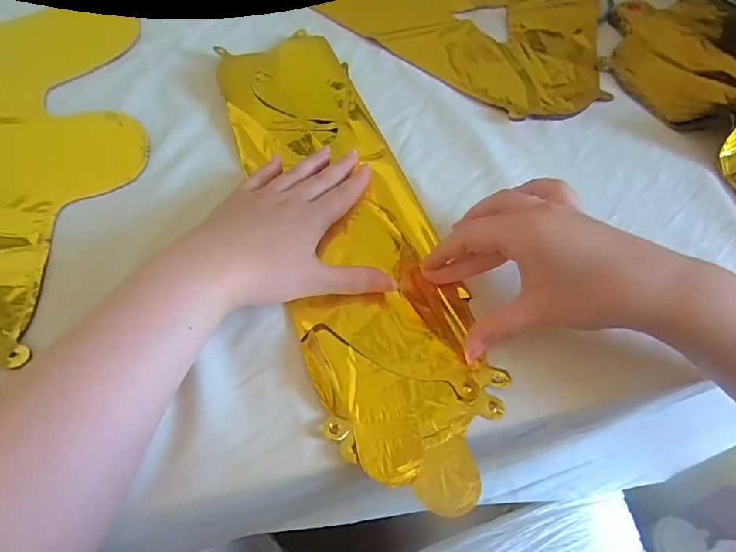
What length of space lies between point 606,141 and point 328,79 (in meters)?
0.268

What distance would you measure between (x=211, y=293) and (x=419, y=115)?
0.265m

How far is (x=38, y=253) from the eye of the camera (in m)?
0.332

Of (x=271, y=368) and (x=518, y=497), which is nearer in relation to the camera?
(x=271, y=368)

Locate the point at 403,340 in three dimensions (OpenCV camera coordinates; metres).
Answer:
(0.024, 0.043, 0.317)

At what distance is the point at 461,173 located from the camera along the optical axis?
1.333 ft

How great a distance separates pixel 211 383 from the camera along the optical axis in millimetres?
291

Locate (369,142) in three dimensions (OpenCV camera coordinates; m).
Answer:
(0.002, -0.116, 0.414)

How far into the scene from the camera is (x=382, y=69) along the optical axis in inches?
18.86

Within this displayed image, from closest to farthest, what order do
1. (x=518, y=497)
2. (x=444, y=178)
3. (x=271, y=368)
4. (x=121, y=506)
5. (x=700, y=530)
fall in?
(x=121, y=506)
(x=271, y=368)
(x=444, y=178)
(x=518, y=497)
(x=700, y=530)

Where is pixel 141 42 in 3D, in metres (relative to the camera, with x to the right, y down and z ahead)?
(-0.227, -0.234, 0.476)

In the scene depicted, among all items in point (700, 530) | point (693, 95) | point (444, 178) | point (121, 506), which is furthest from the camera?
point (700, 530)

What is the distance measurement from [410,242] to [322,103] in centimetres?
17.1

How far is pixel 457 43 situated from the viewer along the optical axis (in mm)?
512

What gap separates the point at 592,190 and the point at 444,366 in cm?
22.3

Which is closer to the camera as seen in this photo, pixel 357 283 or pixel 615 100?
pixel 357 283

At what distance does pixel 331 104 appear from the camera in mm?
436

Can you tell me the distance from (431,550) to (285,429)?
0.238m

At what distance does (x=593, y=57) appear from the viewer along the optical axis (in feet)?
1.666

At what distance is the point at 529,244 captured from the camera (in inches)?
11.35

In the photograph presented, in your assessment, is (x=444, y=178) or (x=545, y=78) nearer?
(x=444, y=178)

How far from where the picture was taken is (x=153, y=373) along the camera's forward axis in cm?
25.2

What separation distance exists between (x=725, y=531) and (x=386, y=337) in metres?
0.855
